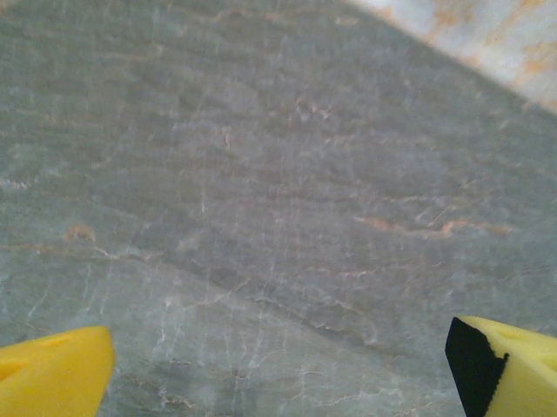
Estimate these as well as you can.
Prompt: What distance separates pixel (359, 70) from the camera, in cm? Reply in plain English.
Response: The picture puts pixel (359, 70) at a depth of 39.5 cm.

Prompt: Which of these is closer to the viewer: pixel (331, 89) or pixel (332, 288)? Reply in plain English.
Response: When pixel (331, 89) and pixel (332, 288) are compared by distance to the camera, the closer is pixel (332, 288).

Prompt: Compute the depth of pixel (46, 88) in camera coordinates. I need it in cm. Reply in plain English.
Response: Seen from the camera, pixel (46, 88) lies at a depth of 27.6 cm.

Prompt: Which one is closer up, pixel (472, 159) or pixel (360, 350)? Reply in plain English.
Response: Of pixel (472, 159) and pixel (360, 350), the shallower in depth is pixel (360, 350).

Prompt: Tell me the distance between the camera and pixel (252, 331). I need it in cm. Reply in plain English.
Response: In this image, the depth of pixel (252, 331) is roughly 23.6 cm.

